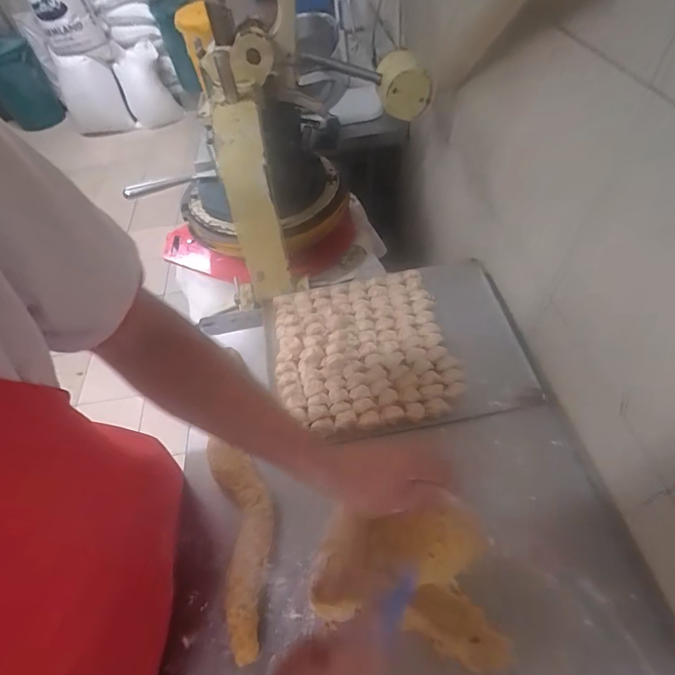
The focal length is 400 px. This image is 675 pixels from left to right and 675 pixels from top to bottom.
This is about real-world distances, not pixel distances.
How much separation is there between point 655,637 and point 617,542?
10.0 cm

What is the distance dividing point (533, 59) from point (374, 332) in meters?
0.490

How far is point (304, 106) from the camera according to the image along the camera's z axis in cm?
81.8

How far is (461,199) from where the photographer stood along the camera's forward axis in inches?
45.72

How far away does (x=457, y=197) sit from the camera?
3.814 feet

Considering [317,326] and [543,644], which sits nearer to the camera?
[543,644]

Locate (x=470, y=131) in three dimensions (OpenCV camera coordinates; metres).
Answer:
(0.305, -0.471, 0.904)

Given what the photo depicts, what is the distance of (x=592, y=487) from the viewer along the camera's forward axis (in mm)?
550

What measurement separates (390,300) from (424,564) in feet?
1.533

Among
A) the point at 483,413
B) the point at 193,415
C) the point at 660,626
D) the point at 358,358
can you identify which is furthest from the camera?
the point at 358,358

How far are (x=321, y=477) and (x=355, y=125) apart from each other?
46.21 inches

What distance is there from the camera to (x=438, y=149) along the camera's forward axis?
3.498ft

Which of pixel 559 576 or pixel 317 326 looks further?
pixel 317 326

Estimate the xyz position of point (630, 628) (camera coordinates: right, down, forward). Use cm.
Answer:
(35.1, 34.8, 47.4)

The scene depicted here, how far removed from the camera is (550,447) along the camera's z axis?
0.604 m

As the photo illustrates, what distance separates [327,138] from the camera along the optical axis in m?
0.928

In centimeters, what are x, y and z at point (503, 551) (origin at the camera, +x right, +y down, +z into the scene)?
(22.0, 28.5, 52.7)

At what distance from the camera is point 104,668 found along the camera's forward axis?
319 millimetres

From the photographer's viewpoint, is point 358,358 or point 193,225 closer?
point 358,358

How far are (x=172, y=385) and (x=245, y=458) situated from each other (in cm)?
24.9

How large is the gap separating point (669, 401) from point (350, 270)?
62.9cm

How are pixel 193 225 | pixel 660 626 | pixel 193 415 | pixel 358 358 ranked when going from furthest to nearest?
pixel 193 225, pixel 358 358, pixel 660 626, pixel 193 415

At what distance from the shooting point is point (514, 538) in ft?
1.767
